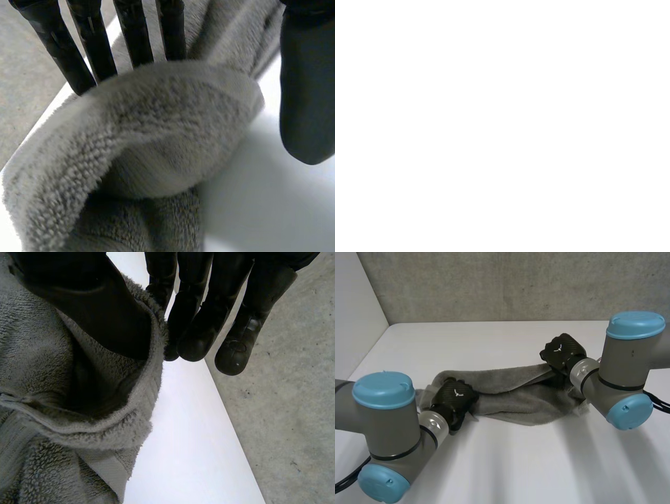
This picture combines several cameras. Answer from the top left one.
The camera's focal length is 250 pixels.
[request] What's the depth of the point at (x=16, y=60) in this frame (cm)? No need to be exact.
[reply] 59
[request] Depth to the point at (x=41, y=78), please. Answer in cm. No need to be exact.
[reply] 62
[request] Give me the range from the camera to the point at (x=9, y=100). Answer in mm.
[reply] 591
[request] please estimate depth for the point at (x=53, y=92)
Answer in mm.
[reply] 645
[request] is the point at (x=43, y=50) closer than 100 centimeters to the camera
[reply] Yes
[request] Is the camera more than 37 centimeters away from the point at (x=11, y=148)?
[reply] Yes
